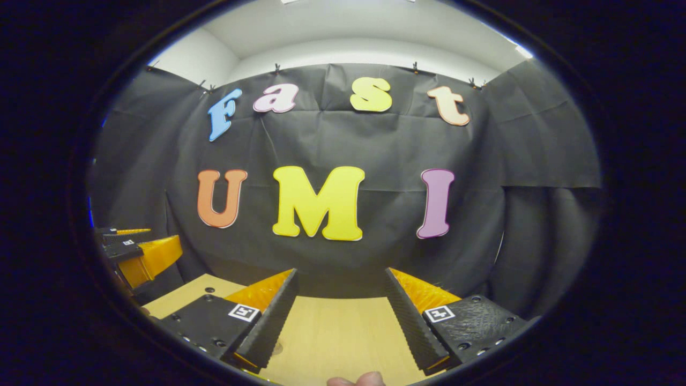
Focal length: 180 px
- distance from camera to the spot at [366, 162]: 63.4 cm
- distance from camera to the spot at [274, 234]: 61.9 cm
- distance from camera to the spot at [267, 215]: 62.3 cm
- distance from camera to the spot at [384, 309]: 55.9 cm
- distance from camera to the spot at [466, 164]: 60.1 cm
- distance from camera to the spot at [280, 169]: 63.5 cm
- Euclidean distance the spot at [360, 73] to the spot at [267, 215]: 90.2 cm
